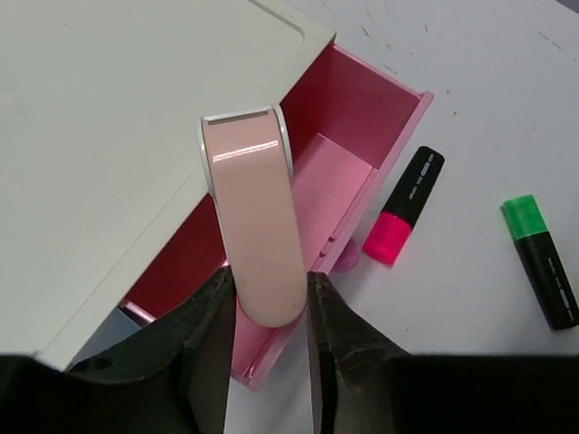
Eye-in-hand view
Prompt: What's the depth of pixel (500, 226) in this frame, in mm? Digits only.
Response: 369

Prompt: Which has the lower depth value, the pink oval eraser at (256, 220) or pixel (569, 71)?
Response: pink oval eraser at (256, 220)

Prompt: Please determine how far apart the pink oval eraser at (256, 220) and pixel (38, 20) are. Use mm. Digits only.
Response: 144

